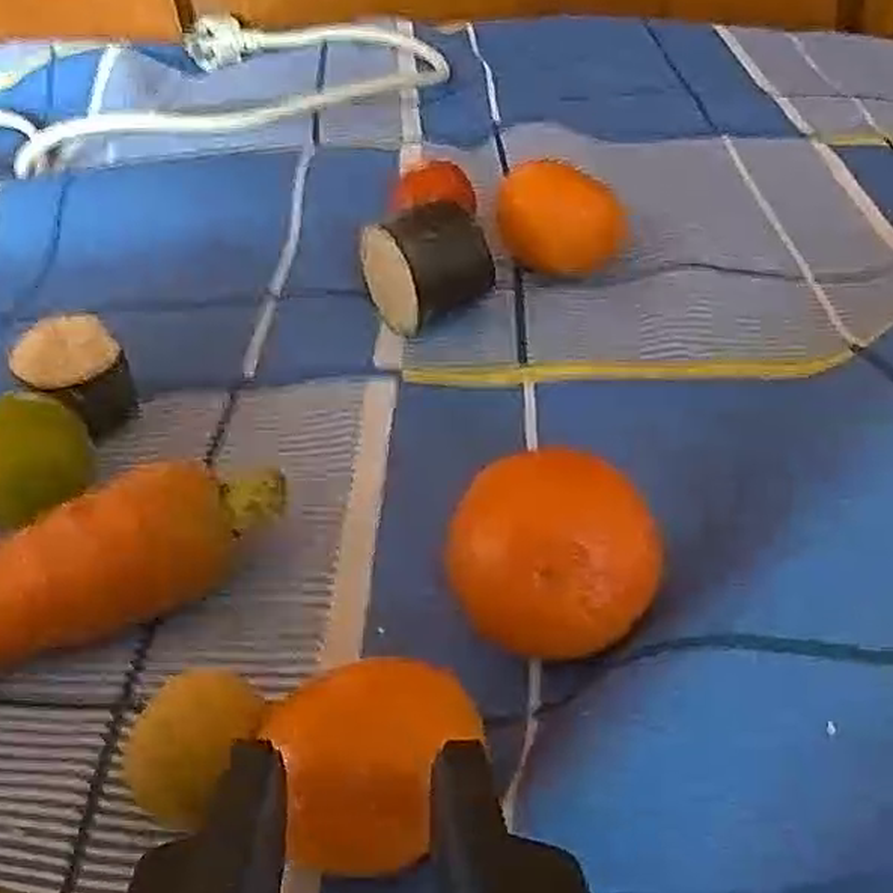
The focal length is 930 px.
If someone behind the camera can't find the orange at (x=554, y=545), should I say check to the left or right of the yellow-green fruit at (x=178, y=749)? Answer: Right
If the image were mirrored left to right before planning, on which side, right or left, would the yellow-green fruit at (x=178, y=749) appear? Answer: Right
